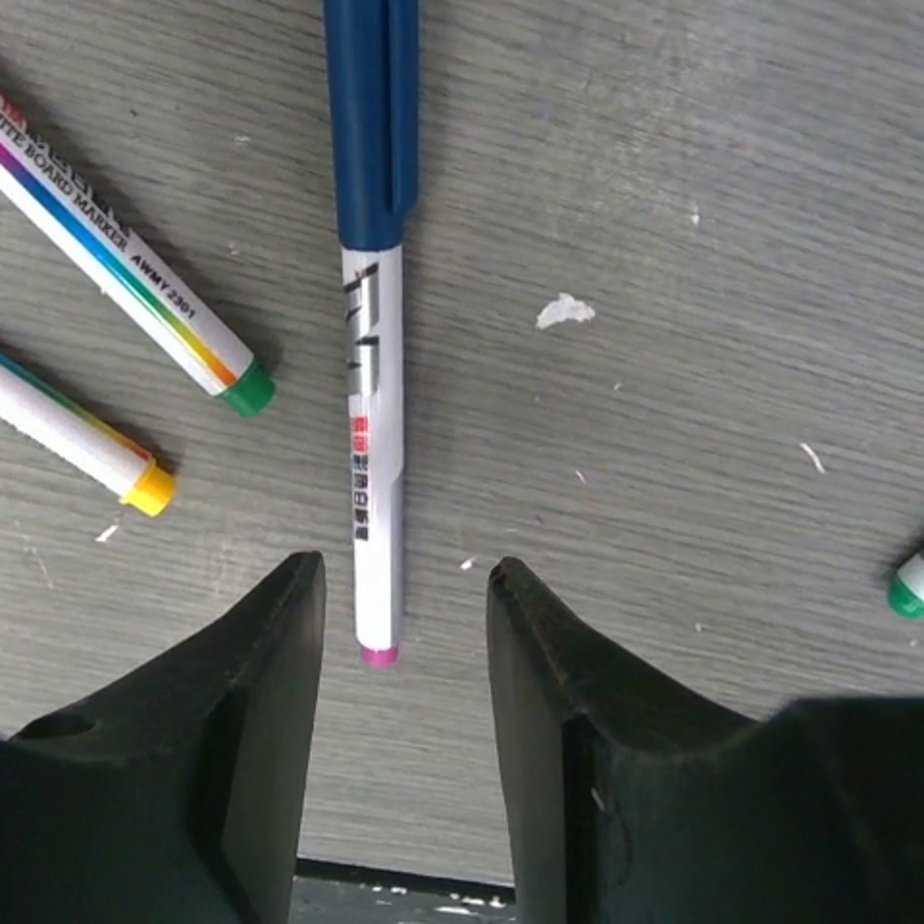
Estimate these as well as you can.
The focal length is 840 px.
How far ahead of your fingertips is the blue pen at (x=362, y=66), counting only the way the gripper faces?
38 mm.

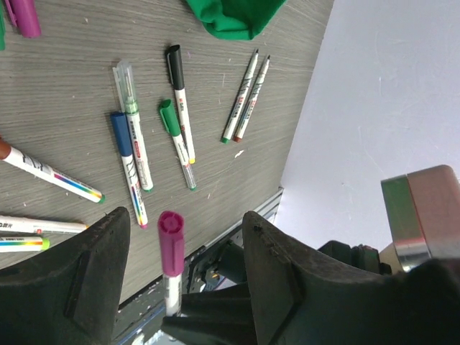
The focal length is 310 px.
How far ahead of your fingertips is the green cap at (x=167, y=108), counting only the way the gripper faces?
159 mm.

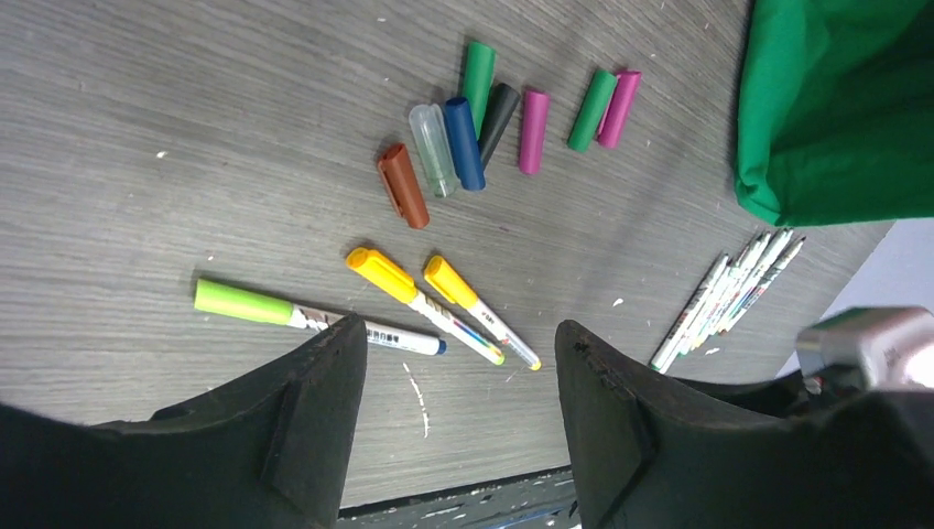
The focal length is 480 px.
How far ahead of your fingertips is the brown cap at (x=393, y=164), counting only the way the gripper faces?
81 mm.

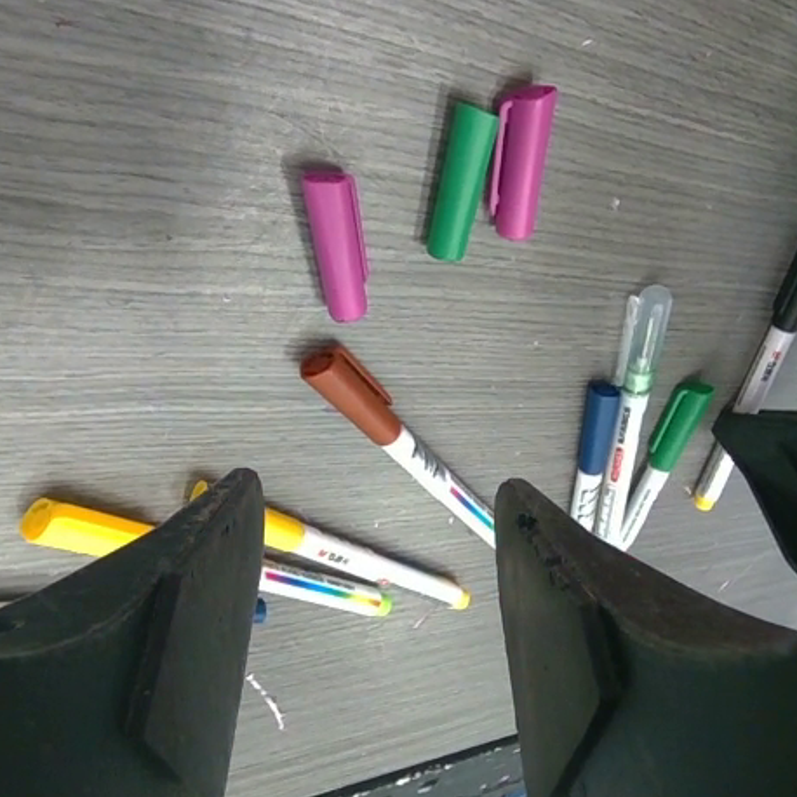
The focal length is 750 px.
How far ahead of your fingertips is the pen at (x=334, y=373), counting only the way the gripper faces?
58 mm.

